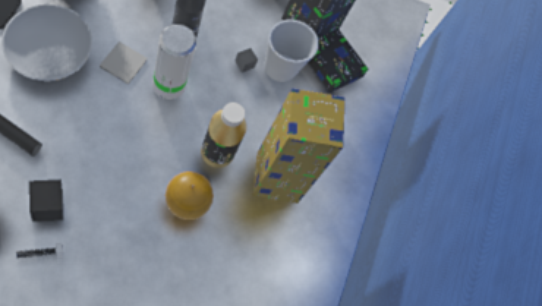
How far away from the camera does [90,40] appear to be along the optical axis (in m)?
1.02

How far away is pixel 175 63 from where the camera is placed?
949 mm

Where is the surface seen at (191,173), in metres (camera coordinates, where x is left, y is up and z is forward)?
(0.113, -0.029, 0.945)

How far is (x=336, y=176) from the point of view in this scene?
1.06 metres

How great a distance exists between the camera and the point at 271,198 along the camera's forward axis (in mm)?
1016

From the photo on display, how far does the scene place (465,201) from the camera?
80.2cm

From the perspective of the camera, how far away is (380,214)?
1.12 metres

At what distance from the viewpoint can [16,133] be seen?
93.6 cm

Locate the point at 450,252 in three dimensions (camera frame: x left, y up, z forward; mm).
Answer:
(-189, -108, 778)

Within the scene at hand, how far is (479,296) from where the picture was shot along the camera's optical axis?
666 millimetres

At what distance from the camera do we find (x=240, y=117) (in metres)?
0.91
